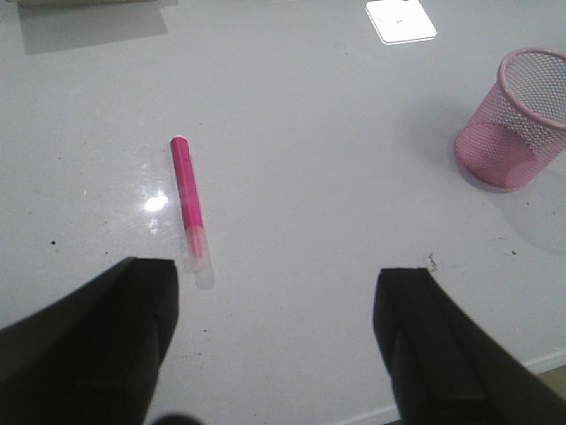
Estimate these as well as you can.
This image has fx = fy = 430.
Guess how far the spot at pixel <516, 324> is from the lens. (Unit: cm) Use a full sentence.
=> The spot at pixel <516, 324> has a depth from the camera of 34.9 cm.
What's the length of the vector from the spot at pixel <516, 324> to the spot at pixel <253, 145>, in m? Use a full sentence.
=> As the crow flies, the spot at pixel <516, 324> to the spot at pixel <253, 145> is 0.273 m.
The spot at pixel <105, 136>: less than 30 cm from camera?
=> nope
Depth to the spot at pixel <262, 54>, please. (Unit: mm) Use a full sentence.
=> The depth of the spot at pixel <262, 54> is 486 mm.
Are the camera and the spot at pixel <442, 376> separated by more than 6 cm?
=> yep
